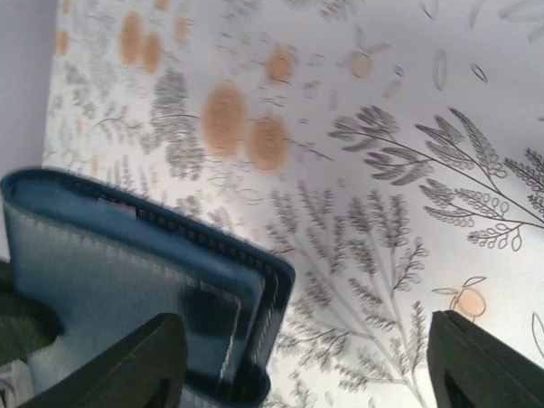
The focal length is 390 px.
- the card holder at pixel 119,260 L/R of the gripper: left
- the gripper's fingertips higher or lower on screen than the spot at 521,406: higher
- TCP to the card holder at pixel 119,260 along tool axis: 0.008m
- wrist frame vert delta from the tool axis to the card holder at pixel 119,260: up by 0.014m
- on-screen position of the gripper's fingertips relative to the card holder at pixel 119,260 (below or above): below
